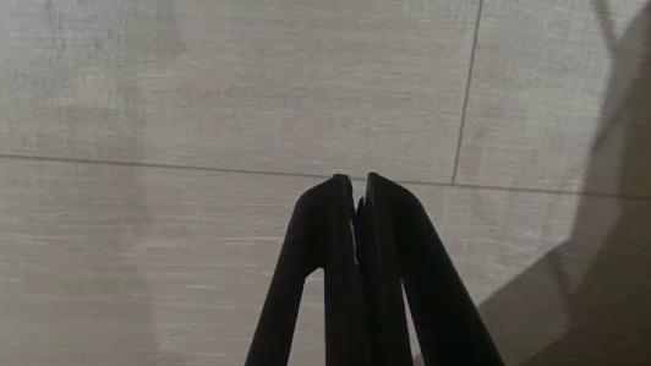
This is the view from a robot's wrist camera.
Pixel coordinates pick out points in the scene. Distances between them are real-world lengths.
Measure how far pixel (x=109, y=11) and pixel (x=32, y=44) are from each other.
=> approx. 4.6 cm
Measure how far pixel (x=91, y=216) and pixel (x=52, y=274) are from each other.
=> approx. 4.8 cm
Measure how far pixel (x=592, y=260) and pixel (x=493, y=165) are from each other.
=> approx. 8.6 cm
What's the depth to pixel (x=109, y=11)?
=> approx. 41.8 cm
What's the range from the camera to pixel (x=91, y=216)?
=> approx. 45.8 cm
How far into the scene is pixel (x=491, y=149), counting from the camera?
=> approx. 45.0 cm
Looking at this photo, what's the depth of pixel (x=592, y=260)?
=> approx. 47.4 cm
